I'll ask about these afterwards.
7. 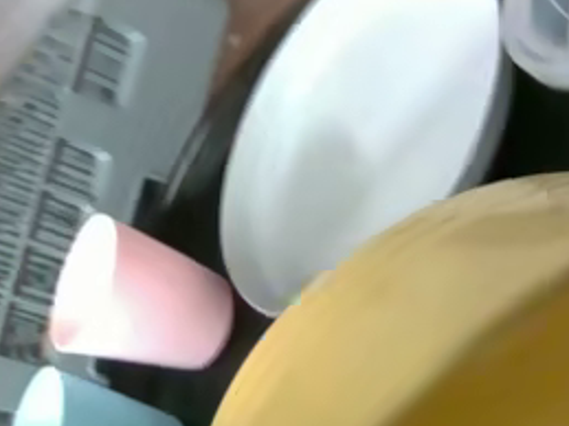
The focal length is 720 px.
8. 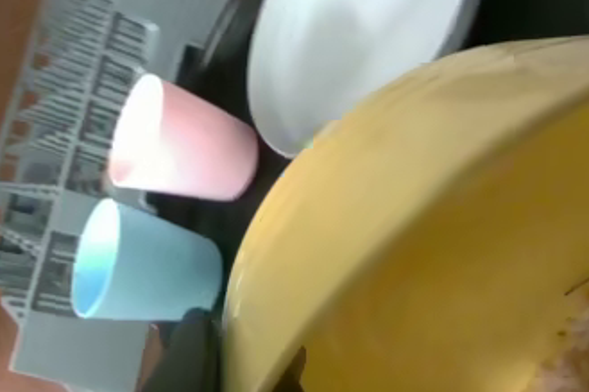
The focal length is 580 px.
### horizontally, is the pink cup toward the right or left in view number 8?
left

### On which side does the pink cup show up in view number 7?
left

